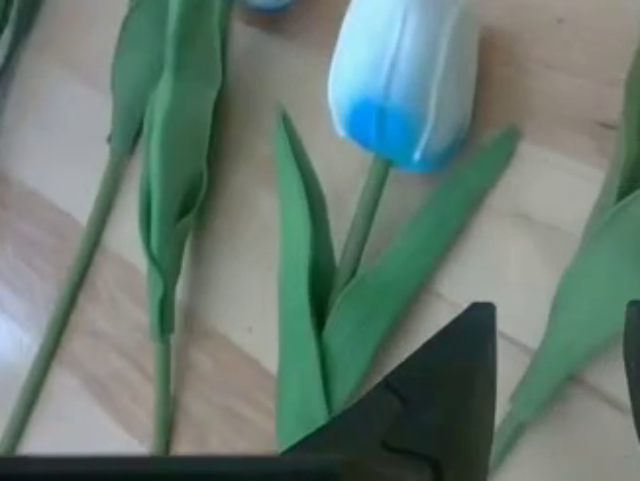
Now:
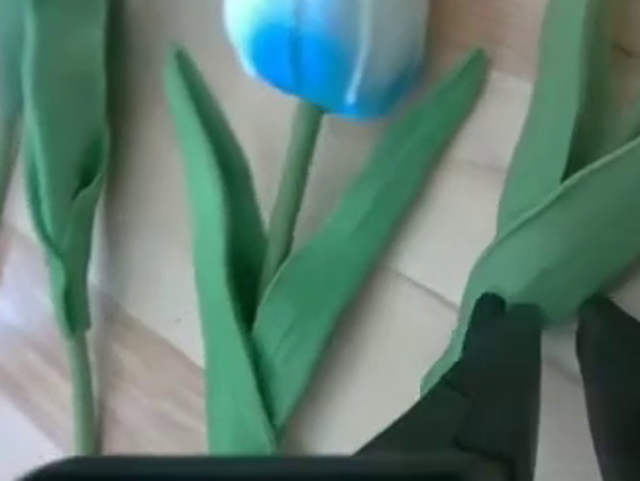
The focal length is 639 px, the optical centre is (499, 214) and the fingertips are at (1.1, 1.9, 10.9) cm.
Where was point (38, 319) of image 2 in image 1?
[126, 328]
